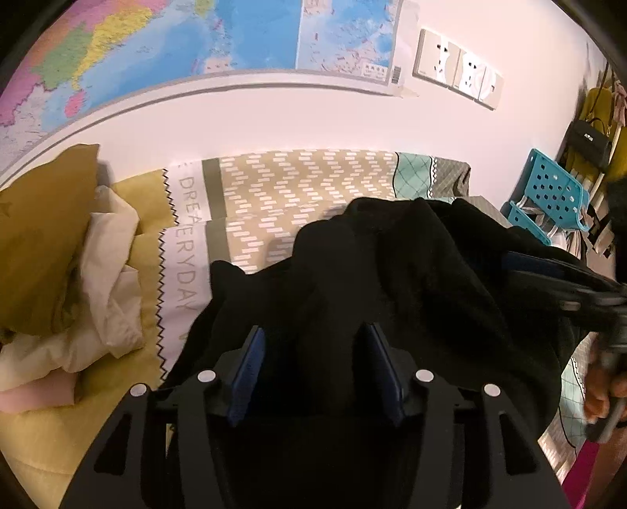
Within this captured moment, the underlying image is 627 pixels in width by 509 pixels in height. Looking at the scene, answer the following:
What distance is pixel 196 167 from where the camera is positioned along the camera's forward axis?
27.5 centimetres

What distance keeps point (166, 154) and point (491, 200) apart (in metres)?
0.814

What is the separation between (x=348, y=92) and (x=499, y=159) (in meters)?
0.485

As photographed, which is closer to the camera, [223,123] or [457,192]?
[223,123]

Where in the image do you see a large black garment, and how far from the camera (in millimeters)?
[392, 274], 158 millimeters

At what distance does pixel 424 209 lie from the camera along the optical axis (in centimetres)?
17.4

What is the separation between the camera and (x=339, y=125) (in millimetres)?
314

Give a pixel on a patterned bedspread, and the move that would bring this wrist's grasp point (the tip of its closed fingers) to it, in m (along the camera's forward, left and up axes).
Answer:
[298, 188], offset (0.211, 0.025, 0.148)

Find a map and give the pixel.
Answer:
(195,46)

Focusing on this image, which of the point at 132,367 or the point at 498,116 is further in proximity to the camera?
the point at 498,116

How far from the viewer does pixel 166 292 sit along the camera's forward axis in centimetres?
18.6

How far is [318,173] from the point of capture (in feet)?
1.121

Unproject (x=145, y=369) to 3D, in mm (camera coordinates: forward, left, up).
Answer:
(138, 128, -78)

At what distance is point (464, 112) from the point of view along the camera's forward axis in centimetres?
34.3

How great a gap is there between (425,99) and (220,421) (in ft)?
1.532

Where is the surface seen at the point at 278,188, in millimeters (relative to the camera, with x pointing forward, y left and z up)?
(332, 54, 110)

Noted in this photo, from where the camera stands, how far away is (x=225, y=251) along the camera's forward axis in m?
0.227

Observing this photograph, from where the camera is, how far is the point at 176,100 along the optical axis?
20.8 centimetres

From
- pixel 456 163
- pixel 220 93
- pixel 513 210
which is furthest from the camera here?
pixel 513 210

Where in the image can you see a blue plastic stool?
[548,196]

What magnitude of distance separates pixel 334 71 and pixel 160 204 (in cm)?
29.3
